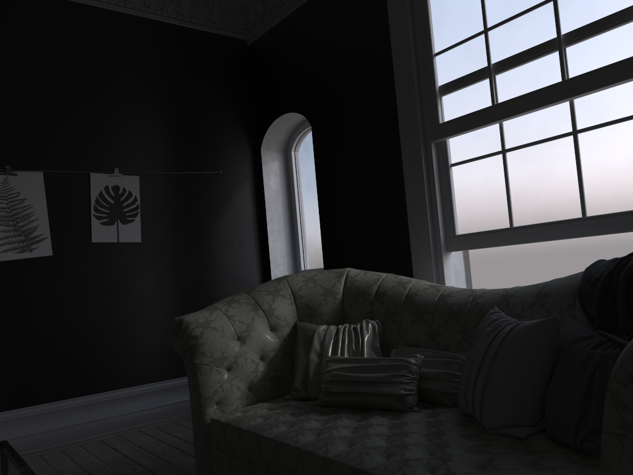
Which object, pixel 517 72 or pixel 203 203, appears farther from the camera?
pixel 203 203

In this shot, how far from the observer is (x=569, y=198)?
9.62ft

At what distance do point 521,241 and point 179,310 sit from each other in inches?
117

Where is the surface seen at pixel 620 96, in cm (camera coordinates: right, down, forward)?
(150, -75, 271)

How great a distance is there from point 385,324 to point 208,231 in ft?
8.17

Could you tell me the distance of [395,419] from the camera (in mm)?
2431

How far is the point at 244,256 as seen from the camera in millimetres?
5266

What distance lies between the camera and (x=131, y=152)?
469 centimetres

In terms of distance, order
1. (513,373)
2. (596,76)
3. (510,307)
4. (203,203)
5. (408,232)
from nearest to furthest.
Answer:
(513,373)
(510,307)
(596,76)
(408,232)
(203,203)

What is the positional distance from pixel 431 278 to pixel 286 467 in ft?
5.68

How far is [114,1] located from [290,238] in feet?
8.59

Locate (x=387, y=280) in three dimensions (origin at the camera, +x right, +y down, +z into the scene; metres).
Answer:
(0.42, 0.19, 3.24)

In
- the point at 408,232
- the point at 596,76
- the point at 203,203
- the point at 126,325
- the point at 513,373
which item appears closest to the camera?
the point at 513,373

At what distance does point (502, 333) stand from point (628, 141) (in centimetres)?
128

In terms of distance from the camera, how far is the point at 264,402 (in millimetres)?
2951

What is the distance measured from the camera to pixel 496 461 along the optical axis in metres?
1.78

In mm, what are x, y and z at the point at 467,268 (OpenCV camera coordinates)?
(1063, 143, 3870)

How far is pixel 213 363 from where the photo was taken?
9.61ft

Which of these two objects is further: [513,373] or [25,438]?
[25,438]

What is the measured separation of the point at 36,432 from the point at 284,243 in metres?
2.64

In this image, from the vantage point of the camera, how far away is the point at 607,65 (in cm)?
268

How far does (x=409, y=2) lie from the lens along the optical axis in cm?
365
